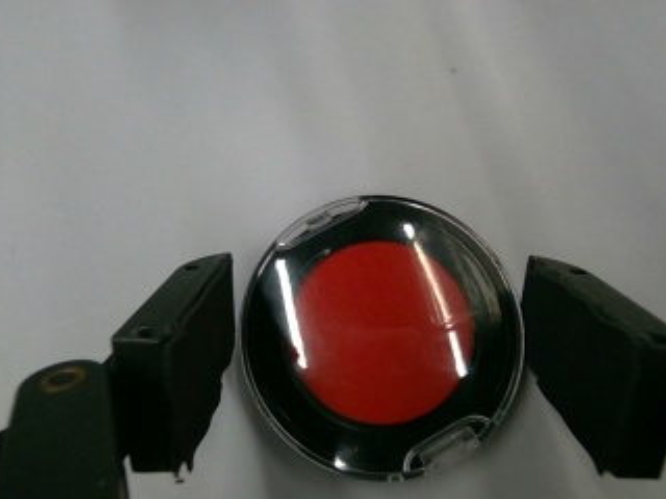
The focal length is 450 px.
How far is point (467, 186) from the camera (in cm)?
12.0
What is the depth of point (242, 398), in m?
0.095
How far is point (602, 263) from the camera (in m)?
0.113
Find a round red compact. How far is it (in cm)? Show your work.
Position in the image: (383, 327)
Endpoints: (242, 337), (521, 337)
Apparent size = 521 - 242 = 279 px
Actual size ≈ 5.3 cm
Distance from the camera = focal length · actual size / apparent size = 450 · 5.3 / 279 = 8.5 cm
